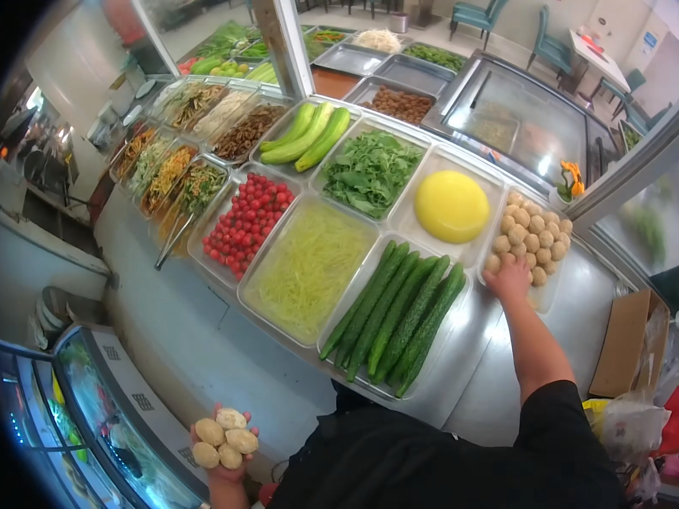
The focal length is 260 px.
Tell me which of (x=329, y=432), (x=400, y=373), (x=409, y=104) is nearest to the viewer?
(x=329, y=432)

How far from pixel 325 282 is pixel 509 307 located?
43.0cm

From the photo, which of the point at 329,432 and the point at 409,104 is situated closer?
the point at 329,432

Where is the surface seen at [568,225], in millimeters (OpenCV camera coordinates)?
(679, -88, 555)

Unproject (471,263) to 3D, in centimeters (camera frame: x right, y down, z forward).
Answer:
(34.8, 2.6, 62.9)

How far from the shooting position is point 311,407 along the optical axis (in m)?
1.320

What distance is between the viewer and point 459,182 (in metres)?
0.715

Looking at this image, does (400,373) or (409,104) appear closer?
(400,373)

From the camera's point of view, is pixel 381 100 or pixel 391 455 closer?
pixel 391 455

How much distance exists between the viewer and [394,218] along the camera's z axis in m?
0.684

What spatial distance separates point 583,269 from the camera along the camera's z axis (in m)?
0.593

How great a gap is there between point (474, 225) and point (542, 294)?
29.7 centimetres

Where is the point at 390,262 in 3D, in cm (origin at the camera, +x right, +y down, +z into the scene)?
(12.0, 1.9, 60.9)

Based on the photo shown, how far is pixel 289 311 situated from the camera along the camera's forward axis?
633 mm

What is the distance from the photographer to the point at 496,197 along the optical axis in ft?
2.149

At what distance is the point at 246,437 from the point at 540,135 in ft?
5.248

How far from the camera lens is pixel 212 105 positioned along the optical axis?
96.4 cm

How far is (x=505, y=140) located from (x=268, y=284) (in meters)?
1.066

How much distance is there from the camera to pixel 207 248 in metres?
0.741

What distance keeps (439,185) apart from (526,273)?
36.4 cm

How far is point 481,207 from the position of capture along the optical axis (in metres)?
0.670

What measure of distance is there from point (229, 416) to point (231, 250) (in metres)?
0.466

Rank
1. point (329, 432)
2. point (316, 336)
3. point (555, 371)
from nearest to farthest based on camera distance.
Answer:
point (555, 371) < point (329, 432) < point (316, 336)
